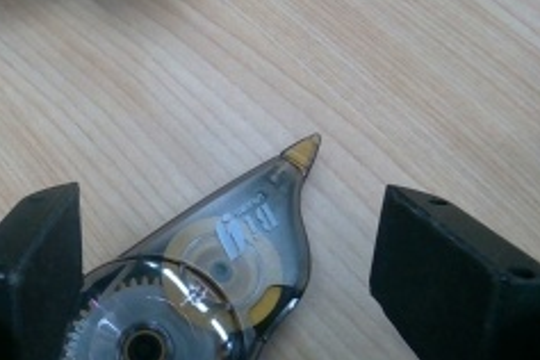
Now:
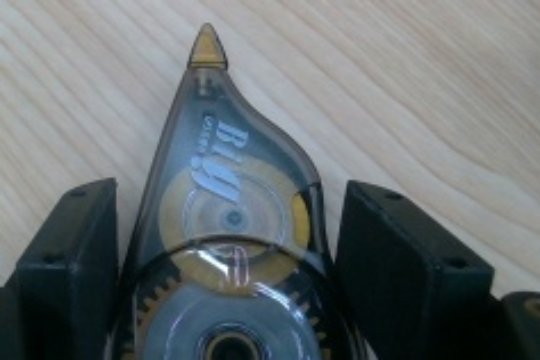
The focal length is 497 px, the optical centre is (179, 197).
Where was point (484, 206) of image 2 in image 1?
hidden
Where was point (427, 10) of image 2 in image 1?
[449, 104]
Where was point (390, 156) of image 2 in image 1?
hidden
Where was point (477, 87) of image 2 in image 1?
[494, 174]
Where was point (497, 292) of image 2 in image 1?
hidden
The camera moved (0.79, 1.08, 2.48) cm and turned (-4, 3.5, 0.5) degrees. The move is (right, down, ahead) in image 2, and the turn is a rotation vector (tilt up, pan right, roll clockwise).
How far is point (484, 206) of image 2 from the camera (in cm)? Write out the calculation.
In image 1: hidden, so can't triangulate
Depth ≈ 11.9 cm
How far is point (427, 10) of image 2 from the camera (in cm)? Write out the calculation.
In image 1: (449, 104)
Lens distortion: small
With the camera's turn undone = (449, 104) rotated by (4, -3.5, -0.5) degrees = (414, 69)
Parallax in y = 69 - 10 = 59 px
Pixels from centre = 69 - 197 = -128 px
Depth = (focal length * move down - pixels from centre * move ahead) / parallax = (497 * 1.08 - (-128) * 2.48) / 59 = (536.76 - (-317.44)) / 59 = 854.2 / 59 = 14.5 cm
